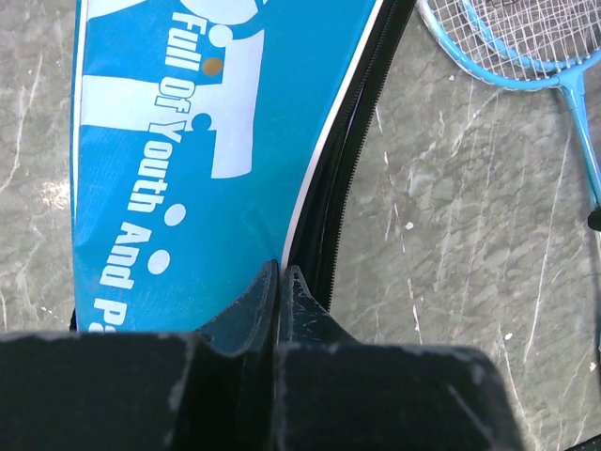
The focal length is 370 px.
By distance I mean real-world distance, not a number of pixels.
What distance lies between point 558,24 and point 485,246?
19.7 cm

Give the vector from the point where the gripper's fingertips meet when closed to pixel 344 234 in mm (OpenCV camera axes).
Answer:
(40, -13, 129)

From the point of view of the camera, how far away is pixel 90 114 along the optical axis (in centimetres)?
17.3

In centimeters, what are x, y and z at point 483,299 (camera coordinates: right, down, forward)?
(15.8, 6.1, 31.4)

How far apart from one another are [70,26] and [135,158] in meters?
0.124

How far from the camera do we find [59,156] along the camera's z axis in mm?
230

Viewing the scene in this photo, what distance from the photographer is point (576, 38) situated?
312 mm

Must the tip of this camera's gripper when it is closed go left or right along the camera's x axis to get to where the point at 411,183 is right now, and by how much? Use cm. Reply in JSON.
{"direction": "right", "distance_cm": 9.4}

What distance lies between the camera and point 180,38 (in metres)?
0.172

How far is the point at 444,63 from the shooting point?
11.26 inches

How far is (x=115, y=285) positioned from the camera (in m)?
0.173

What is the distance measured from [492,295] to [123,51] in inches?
12.65

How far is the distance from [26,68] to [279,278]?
0.715ft

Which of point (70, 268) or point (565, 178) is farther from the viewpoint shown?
point (565, 178)

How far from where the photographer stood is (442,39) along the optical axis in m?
0.279

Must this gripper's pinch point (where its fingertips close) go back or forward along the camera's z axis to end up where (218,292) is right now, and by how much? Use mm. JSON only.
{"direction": "forward", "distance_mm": 19}

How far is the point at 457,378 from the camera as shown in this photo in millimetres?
32

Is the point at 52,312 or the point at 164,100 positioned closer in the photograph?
the point at 164,100

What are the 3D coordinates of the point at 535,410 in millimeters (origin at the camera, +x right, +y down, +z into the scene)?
(220, 170, 338)

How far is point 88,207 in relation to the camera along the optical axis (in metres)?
0.175

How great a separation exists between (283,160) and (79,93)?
10.4 centimetres

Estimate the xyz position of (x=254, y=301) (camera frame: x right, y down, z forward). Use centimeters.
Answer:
(-1.2, 2.0, 10.1)

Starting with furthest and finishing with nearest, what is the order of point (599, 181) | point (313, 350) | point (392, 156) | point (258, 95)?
point (599, 181), point (392, 156), point (258, 95), point (313, 350)

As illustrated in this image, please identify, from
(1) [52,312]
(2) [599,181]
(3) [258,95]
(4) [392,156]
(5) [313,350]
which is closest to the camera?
(5) [313,350]

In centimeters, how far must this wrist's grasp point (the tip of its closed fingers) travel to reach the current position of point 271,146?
5.6

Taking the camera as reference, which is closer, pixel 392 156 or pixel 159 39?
pixel 159 39

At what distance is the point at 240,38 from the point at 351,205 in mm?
147
